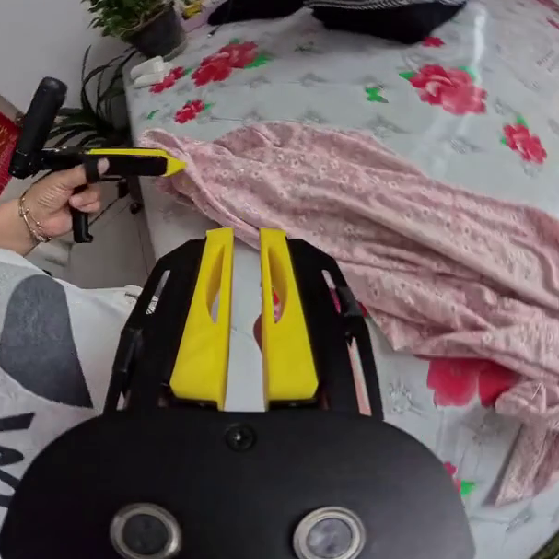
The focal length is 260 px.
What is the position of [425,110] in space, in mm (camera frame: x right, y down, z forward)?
(237, -241, 314)

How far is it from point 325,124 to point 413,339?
31.8 centimetres

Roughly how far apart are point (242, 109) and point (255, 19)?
1.552 ft

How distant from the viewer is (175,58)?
590 mm

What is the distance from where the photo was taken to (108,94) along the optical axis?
0.714 metres

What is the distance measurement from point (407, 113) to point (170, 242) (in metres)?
0.414

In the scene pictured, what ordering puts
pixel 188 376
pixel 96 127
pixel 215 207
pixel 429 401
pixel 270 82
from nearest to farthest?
pixel 188 376 < pixel 429 401 < pixel 215 207 < pixel 270 82 < pixel 96 127

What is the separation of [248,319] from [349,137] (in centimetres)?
25.6

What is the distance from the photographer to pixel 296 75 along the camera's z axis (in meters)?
0.403

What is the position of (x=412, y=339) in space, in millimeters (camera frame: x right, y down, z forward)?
(134, 63, 248)

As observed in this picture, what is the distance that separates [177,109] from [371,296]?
0.566 metres

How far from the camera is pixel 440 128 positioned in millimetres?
299

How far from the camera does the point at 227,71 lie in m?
0.471

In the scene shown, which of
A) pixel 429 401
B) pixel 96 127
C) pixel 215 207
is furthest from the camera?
pixel 96 127

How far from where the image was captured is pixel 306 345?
75 mm

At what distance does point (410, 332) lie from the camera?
0.250 metres

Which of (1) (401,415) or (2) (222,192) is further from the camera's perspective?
(2) (222,192)

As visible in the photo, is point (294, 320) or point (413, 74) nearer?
point (294, 320)

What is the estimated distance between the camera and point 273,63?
0.435m

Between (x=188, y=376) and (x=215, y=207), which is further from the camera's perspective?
(x=215, y=207)

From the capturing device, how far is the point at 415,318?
24.1 cm

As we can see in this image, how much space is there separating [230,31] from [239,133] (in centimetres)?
57.6

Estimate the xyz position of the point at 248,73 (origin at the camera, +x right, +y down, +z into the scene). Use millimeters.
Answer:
(-50, -447, 448)
